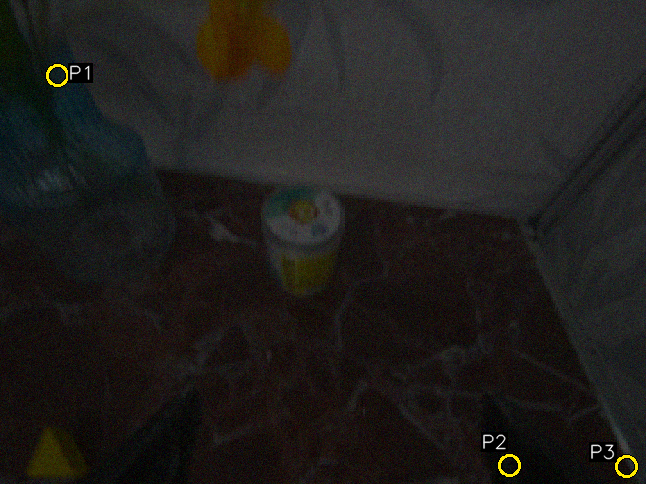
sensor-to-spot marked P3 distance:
257 mm.
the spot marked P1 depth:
228 mm.
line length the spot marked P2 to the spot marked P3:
325 mm.
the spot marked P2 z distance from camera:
79 mm.
